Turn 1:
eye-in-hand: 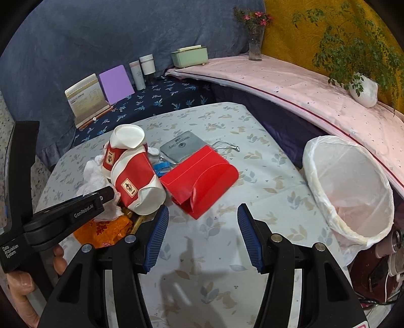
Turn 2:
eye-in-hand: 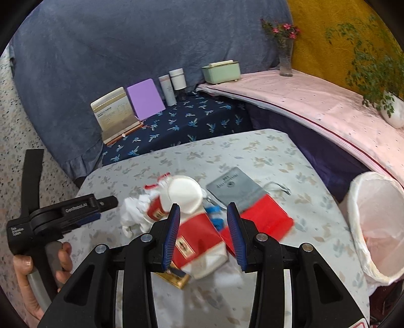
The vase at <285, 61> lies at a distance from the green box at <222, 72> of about 480 mm.
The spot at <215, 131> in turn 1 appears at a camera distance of 331 mm.
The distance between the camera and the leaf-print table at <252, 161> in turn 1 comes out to 259 mm.
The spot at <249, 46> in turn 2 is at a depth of 788 mm.
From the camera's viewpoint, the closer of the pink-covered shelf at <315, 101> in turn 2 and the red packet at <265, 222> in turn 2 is the red packet.
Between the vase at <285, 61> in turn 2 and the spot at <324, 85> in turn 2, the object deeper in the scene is the vase at <285, 61> in turn 2.
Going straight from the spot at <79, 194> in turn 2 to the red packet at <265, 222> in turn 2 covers 532 mm.
